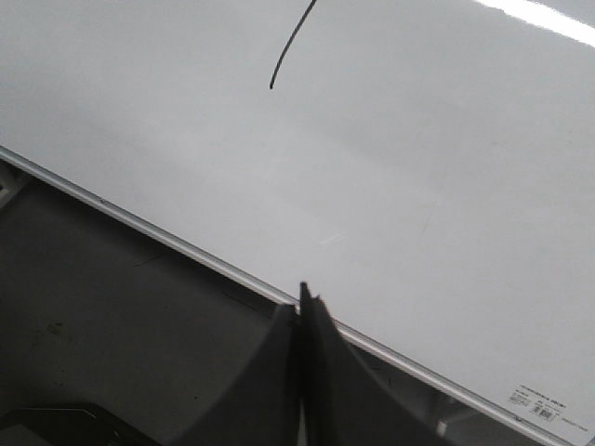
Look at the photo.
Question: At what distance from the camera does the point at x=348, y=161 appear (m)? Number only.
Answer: 0.437

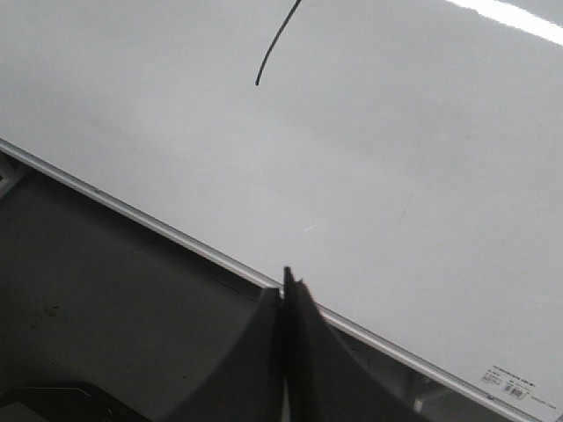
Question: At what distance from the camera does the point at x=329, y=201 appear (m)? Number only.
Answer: 0.457

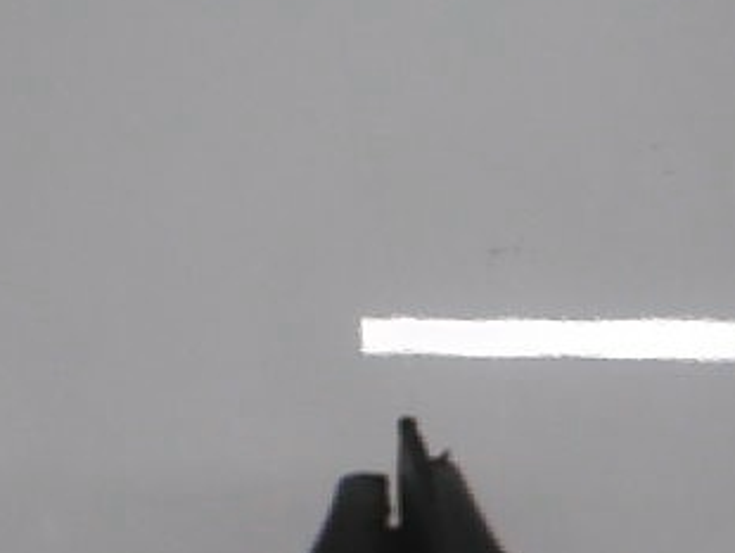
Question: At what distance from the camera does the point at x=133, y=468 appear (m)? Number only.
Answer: 0.338

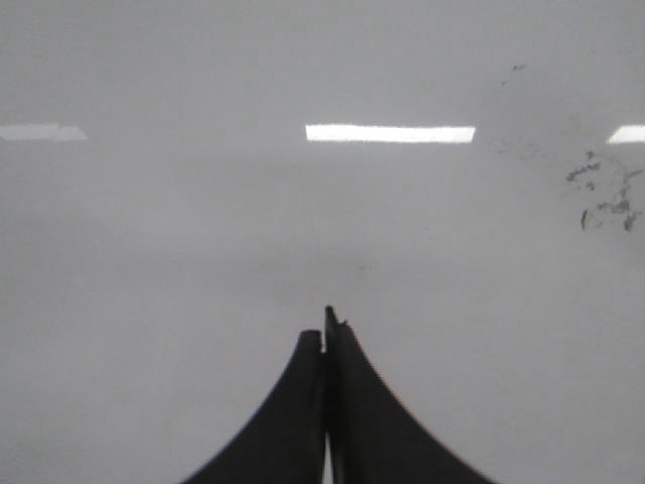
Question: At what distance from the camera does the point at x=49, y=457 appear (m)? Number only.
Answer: 0.413

